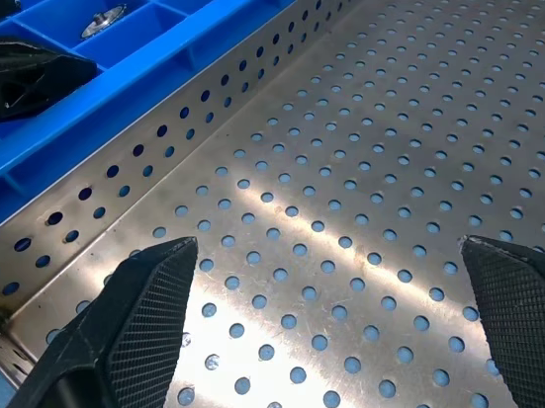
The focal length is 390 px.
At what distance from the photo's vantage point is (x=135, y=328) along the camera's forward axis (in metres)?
0.066

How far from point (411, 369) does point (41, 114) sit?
7.43 inches

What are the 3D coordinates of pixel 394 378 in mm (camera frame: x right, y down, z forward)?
(52, 75, 164)

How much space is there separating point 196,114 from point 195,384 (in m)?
0.141

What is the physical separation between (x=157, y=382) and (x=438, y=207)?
18.1 centimetres

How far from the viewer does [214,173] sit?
228 millimetres

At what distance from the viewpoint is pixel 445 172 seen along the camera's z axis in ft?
0.739

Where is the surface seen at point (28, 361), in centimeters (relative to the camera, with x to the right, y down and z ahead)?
(-10.4, 6.7, 16.7)

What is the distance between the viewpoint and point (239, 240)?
0.203 meters

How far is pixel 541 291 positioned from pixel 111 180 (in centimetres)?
18.2

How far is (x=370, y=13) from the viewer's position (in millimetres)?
320

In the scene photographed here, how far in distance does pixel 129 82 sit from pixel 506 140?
8.68 inches

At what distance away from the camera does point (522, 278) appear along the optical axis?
0.250ft

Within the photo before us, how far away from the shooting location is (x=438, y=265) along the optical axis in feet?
0.633

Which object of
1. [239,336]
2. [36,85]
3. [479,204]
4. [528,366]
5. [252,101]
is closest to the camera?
[528,366]

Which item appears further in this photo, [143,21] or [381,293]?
[143,21]

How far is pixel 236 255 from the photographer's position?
199mm

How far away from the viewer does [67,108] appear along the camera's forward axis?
16.0 cm

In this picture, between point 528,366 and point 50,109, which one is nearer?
point 528,366

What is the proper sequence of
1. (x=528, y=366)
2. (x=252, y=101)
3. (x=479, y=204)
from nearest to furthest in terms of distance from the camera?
(x=528, y=366)
(x=479, y=204)
(x=252, y=101)

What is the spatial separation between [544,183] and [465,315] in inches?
4.01

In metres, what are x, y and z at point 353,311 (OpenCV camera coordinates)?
(0.038, 0.051, 0.181)

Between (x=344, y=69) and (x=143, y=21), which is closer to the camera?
(x=143, y=21)
